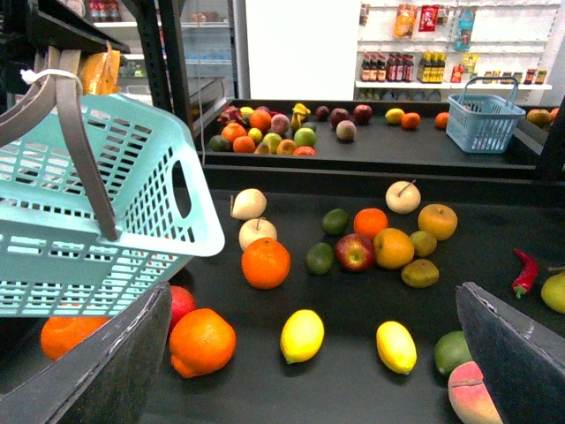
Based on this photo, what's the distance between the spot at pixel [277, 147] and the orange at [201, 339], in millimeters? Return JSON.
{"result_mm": 976}
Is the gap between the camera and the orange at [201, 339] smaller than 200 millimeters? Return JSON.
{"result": false}
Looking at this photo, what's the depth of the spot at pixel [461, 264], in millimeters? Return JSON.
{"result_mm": 785}
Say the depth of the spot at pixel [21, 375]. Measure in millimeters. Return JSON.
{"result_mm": 540}
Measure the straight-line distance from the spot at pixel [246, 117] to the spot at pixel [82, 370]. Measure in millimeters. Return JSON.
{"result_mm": 1729}
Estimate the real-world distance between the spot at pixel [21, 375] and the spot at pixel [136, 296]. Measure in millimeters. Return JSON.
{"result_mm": 322}
